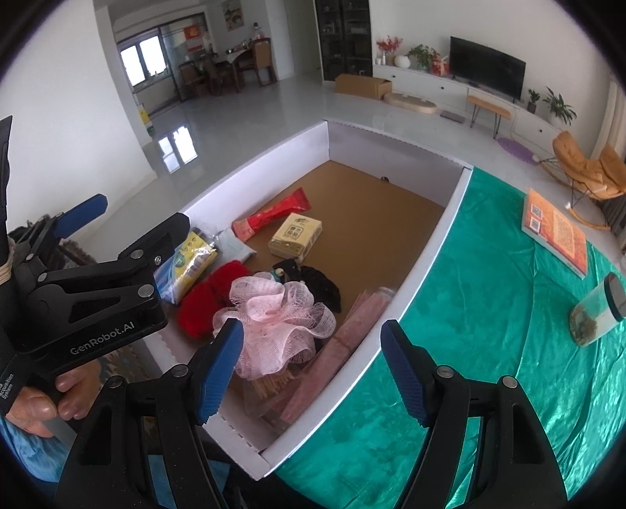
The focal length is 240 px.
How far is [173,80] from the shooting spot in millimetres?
3140

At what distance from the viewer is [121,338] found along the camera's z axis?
0.228ft

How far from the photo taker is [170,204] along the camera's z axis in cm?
147.1

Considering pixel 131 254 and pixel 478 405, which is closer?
pixel 478 405

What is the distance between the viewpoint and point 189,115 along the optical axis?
2787 mm

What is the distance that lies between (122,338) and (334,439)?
0.22m

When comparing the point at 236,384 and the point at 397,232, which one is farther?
the point at 397,232

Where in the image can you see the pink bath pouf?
(280, 323)

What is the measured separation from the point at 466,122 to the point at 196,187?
263.1 centimetres

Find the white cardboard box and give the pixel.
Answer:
(422,251)

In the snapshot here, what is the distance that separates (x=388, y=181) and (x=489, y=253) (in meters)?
0.23

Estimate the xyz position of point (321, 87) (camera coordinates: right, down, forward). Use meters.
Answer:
(0.160, -2.343, 2.699)

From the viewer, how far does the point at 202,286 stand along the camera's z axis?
256 millimetres

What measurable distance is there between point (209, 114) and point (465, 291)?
11.250 feet

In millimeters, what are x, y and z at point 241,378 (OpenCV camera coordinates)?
(-77, 134, 238)

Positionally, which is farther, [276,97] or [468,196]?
[276,97]

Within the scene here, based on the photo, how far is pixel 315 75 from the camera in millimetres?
3242

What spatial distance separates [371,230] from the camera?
350 millimetres

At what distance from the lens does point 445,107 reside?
1952mm
